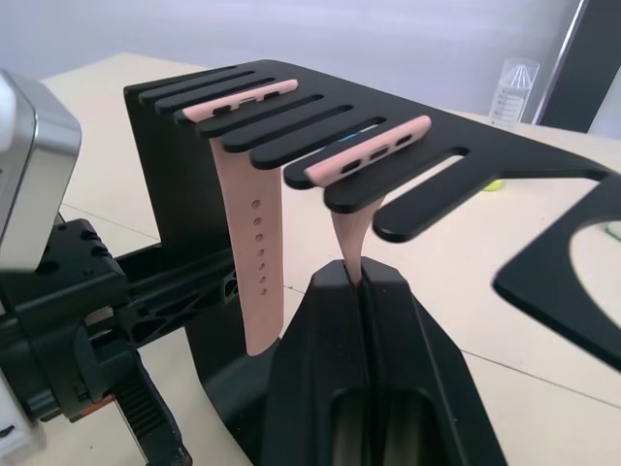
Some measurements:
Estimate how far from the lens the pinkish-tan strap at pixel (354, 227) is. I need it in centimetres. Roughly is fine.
8 centimetres
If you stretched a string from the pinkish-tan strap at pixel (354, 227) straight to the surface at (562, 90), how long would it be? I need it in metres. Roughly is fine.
0.66 metres
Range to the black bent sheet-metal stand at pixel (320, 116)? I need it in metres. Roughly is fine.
0.08 metres
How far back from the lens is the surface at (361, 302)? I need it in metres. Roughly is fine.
0.08 metres
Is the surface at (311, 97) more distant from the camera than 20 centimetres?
No
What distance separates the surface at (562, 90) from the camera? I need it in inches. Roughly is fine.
23 inches
